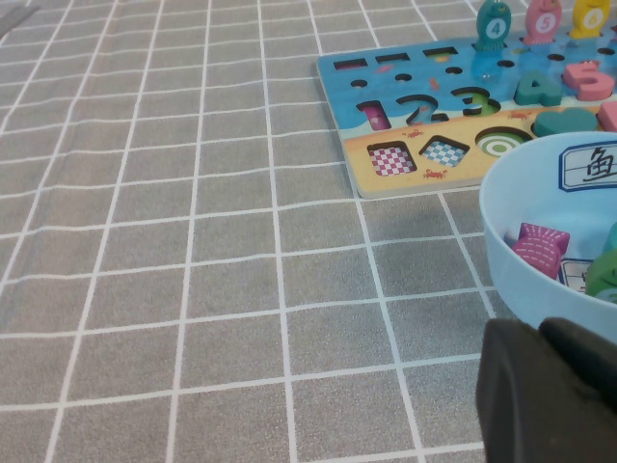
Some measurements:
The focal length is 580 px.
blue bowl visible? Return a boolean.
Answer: True
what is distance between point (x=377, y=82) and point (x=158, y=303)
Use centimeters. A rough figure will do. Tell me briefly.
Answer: 27 cm
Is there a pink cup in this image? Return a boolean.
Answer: False
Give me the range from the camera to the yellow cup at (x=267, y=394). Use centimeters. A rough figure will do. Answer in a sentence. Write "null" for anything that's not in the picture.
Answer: null
